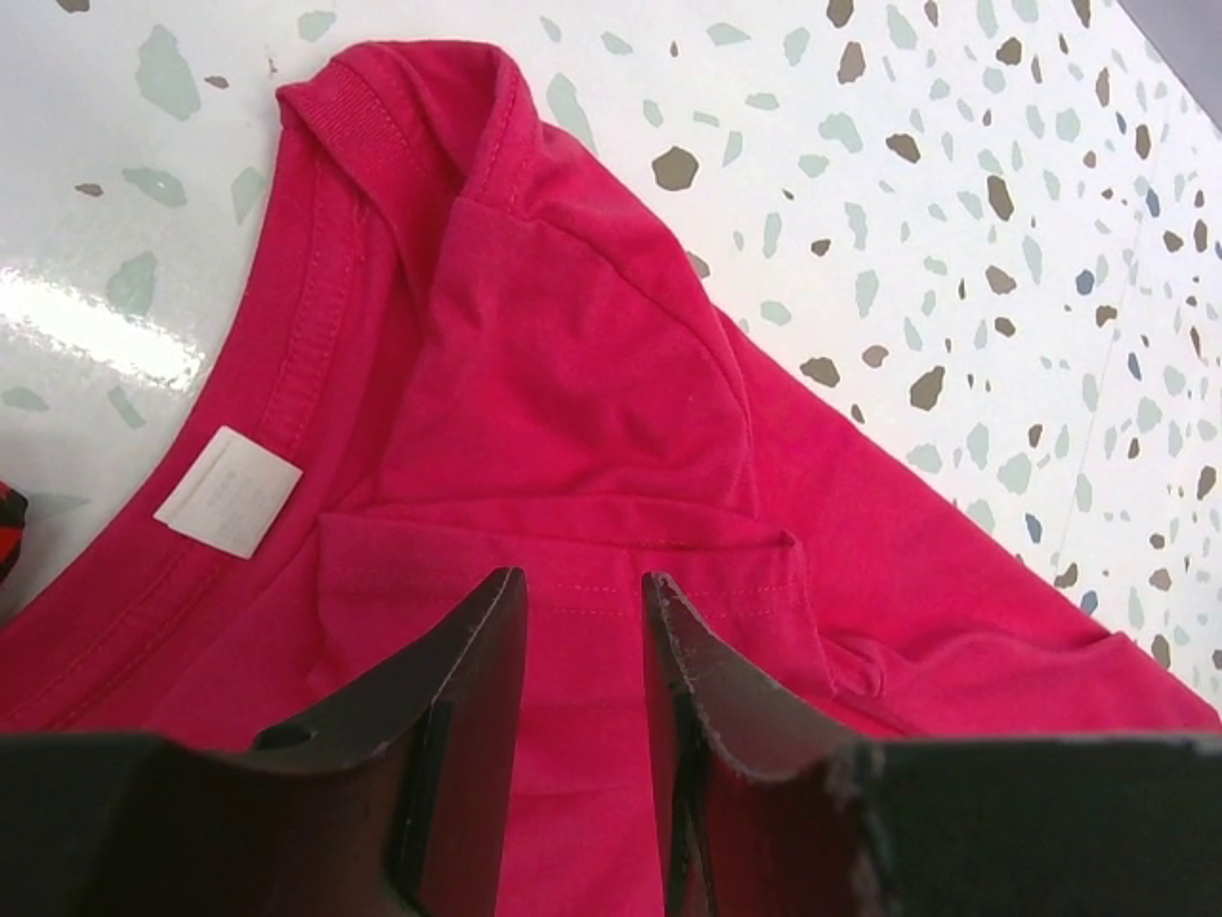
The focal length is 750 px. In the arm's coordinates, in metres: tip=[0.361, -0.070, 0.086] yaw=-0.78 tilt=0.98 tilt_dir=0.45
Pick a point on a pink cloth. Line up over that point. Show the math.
Pink cloth: at (493, 363)
Going straight down, the gripper lands at: (473, 562)
Error right in the picture ≈ 0.001 m
Error up in the picture ≈ 0.056 m
Picture right, in the arm's axes = (cos(yaw), sin(yaw)) = (cos(-0.78), sin(-0.78)) = (0.711, -0.703)
Picture up, in the arm's axes = (-sin(yaw), cos(yaw)) = (0.703, 0.711)
Move = error right * picture right + error up * picture up = 0.001 * (0.711, -0.703) + 0.056 * (0.703, 0.711) = (0.040, 0.039) m
Goal = tip + move = (0.361, -0.070) + (0.040, 0.039) = (0.401, -0.031) m
Length of the move = sqrt(0.040^2 + 0.039^2) = 0.056 m
Already lined up (within 0.02 m)? 0.056 >= 0.02, so no
